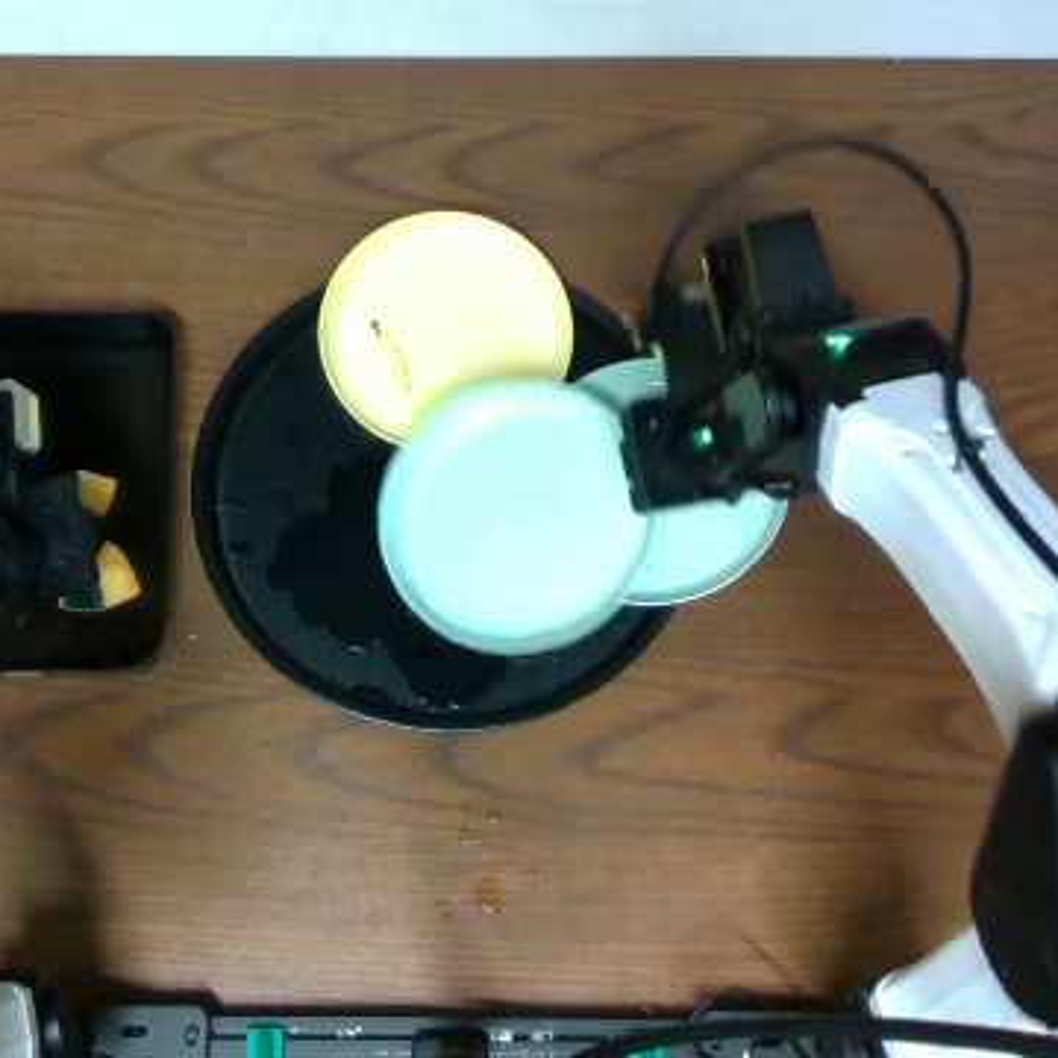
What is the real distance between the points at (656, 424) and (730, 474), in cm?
5.8
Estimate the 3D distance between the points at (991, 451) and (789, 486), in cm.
24.3
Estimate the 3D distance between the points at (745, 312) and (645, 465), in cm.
11.4
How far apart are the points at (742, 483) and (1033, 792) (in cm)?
31.7
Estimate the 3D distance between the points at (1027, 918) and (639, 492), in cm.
34.9
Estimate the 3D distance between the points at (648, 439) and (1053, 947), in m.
0.378
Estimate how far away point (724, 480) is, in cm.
75.0
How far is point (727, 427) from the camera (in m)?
0.719
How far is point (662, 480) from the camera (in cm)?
77.2
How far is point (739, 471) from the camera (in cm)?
73.1
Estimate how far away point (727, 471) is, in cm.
73.9
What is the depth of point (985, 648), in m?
0.505
